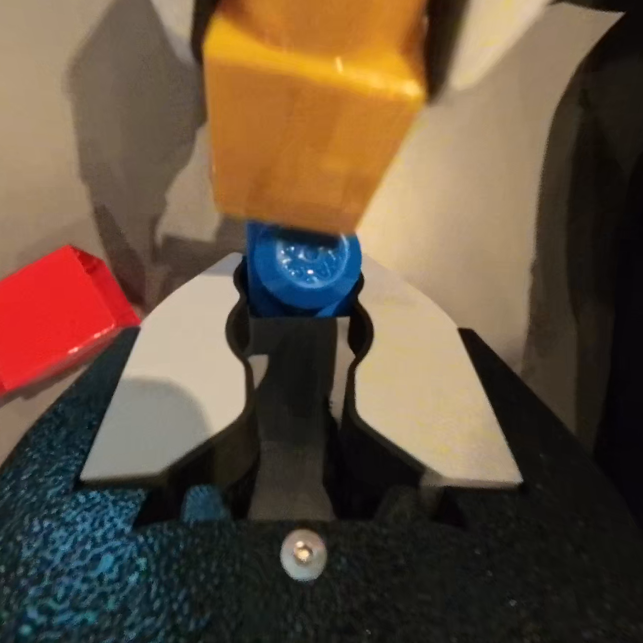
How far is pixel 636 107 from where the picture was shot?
19.5 cm

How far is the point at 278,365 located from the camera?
0.163 m

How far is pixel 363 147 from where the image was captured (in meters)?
0.060

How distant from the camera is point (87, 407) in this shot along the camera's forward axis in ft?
0.239

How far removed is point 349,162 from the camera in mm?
62

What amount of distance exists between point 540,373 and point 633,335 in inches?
1.55

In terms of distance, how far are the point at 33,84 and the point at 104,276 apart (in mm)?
85

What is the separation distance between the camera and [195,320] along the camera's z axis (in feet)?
0.311

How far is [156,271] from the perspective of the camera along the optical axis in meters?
0.152

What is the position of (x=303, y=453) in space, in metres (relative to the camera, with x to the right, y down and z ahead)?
(-0.009, 0.052, 0.165)

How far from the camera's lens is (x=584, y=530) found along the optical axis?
62 millimetres

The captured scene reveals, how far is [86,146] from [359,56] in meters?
0.145

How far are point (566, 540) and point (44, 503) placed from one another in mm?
77

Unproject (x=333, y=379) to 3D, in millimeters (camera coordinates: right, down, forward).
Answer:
(4, 23, 167)

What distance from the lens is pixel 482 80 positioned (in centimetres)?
17.9

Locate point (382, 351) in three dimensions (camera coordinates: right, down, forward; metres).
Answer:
(0.013, 0.006, 0.089)

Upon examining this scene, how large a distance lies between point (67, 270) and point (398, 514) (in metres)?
0.117

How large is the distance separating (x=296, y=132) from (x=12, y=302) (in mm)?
111
